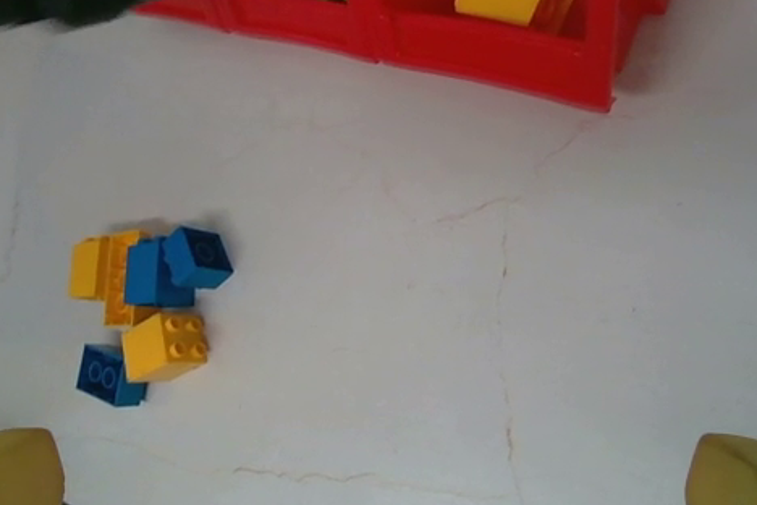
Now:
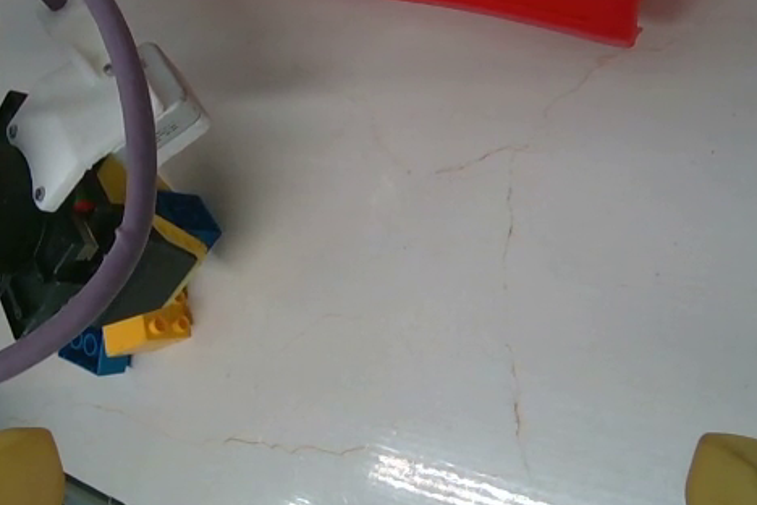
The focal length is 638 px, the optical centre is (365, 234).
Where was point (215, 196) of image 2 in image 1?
[233, 238]
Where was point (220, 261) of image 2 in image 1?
[236, 296]
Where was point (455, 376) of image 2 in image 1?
[453, 404]
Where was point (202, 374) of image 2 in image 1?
[215, 407]
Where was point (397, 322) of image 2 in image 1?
[400, 356]
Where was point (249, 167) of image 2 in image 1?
[268, 214]
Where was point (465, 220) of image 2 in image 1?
[464, 263]
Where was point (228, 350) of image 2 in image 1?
[241, 383]
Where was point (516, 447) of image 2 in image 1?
[509, 470]
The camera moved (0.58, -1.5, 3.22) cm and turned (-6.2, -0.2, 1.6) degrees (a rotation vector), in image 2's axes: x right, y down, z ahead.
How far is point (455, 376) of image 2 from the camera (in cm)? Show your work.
In image 1: (453, 404)
Lens distortion: small
Without the rotation = (453, 404) rotated by (6.2, 0.2, -1.6) degrees = (457, 329)
Parallax in y = 329 - 376 = -47 px
Pixels from centre = 329 - 234 = 95 px
Depth = (focal length * move down - pixels from centre * move ahead) / parallax = (638 * (-1.5) - 95 * 3.22) / (-47) = (-957 - 305.9) / (-47) = -1262.9 / (-47) = 26.9 cm
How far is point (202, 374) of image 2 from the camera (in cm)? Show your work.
In image 1: (215, 407)
Lens distortion: small
Without the rotation = (215, 407) rotated by (6.2, 0.2, -1.6) degrees = (225, 339)
Parallax in y = 339 - 374 = -35 px
Pixels from centre = 339 - 234 = 105 px
Depth = (focal length * move down - pixels from centre * move ahead) / parallax = (638 * (-1.5) - 105 * 3.22) / (-35) = (-957 - 338.1) / (-35) = -1295.1 / (-35) = 37.0 cm
